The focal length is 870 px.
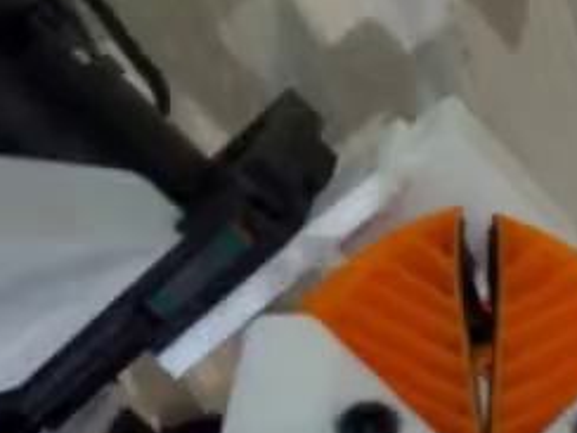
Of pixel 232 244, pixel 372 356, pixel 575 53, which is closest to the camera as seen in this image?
pixel 372 356

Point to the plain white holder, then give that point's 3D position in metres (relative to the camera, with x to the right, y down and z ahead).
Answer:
(422,145), at (0.030, -0.016, 0.190)

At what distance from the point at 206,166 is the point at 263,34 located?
0.549 feet

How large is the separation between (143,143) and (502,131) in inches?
7.93

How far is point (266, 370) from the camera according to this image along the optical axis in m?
0.15

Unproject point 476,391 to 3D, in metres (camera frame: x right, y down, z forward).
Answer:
(0.034, 0.032, 0.155)

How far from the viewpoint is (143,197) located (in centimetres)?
19.6

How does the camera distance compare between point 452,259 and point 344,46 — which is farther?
point 344,46

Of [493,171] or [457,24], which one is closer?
[493,171]

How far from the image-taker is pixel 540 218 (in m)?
0.21

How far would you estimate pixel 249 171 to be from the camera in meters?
0.19

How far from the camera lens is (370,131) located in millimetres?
381

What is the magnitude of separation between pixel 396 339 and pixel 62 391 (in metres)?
0.10

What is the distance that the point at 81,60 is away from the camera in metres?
0.23

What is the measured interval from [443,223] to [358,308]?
0.099 feet

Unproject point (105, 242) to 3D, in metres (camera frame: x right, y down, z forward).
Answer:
(-0.034, 0.005, 0.177)

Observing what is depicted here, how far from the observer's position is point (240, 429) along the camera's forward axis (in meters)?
0.14

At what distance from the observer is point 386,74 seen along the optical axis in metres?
0.37
